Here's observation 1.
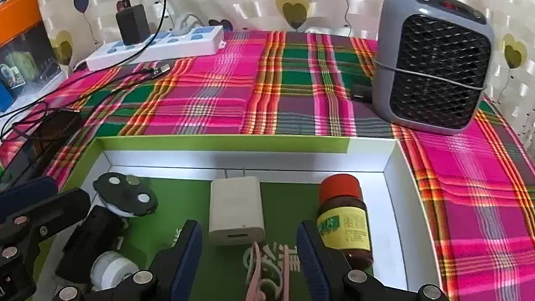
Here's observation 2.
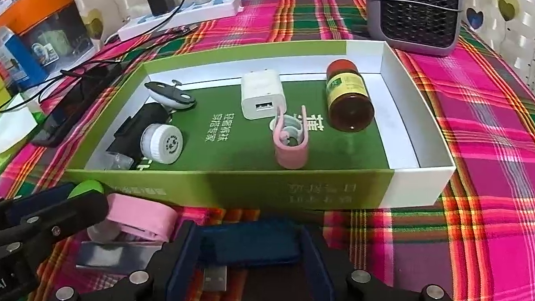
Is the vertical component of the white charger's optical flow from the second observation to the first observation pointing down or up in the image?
down

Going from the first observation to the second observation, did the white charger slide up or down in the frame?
up

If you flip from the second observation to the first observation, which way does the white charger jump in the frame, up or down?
down

